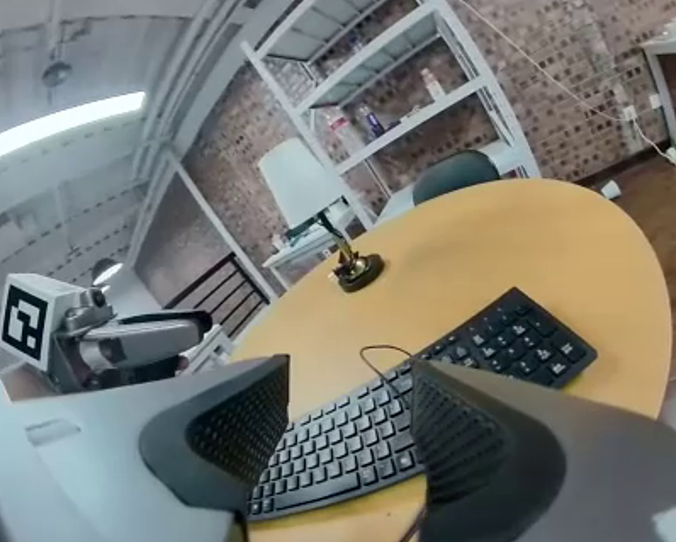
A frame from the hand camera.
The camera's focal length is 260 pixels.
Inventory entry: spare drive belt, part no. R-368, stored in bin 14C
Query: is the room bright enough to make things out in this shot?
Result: Yes, the room is well lit and things are easy to make out.
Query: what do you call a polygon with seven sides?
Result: A heptagon
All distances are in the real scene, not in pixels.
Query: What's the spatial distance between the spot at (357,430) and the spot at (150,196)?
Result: 465 cm.
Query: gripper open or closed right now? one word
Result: Open
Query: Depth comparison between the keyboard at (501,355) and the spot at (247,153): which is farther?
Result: The spot at (247,153).
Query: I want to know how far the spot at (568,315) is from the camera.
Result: 23 cm.
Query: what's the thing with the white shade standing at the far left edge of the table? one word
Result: Lamp
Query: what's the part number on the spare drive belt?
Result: The spare drive belt is part no. R-368.
